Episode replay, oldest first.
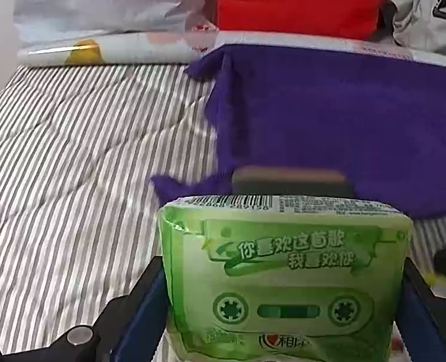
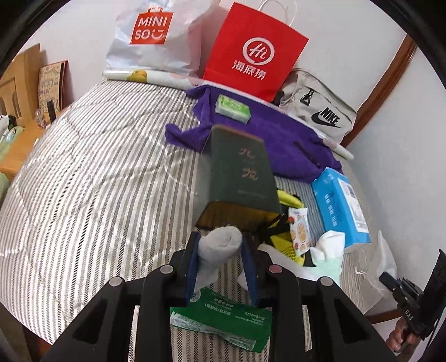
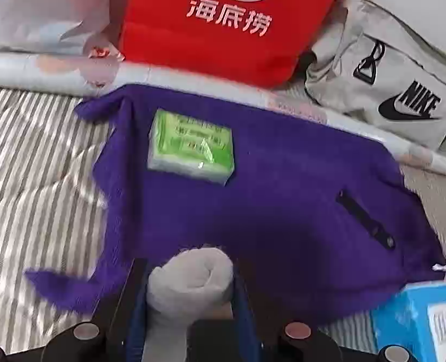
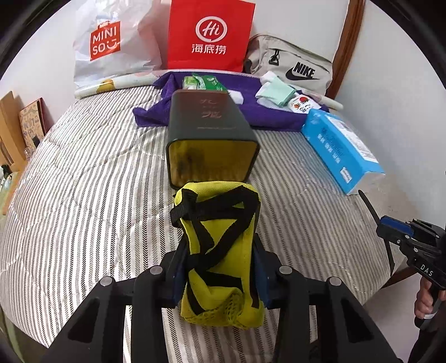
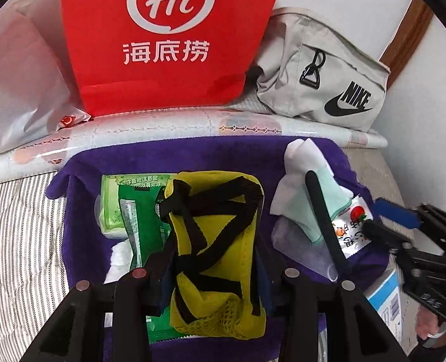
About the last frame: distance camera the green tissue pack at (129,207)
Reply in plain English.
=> I'd estimate 13.5 centimeters.
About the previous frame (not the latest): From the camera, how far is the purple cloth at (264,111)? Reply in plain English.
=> The camera is 24.4 centimeters from the purple cloth at (264,111).
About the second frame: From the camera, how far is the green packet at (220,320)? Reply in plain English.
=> Roughly 13.4 centimeters from the viewpoint.
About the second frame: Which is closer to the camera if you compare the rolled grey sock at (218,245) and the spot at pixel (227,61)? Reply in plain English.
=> The rolled grey sock at (218,245) sits closer.
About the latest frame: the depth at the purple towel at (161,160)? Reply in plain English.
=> Somewhere near 17.8 centimeters.
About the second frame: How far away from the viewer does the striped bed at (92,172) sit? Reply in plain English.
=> Approximately 17.4 centimeters.
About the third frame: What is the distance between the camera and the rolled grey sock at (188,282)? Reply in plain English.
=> I'd say 10.6 centimeters.
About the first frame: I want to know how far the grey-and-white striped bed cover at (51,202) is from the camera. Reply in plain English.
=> Roughly 29.1 centimeters.
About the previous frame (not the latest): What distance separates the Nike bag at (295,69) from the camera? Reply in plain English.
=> Its depth is about 39.7 centimeters.
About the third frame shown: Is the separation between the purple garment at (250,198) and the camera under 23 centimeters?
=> No
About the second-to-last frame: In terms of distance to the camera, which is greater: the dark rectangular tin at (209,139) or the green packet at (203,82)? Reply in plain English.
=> The green packet is further away.
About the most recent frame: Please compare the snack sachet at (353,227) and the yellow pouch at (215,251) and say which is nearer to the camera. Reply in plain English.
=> Going with the yellow pouch.
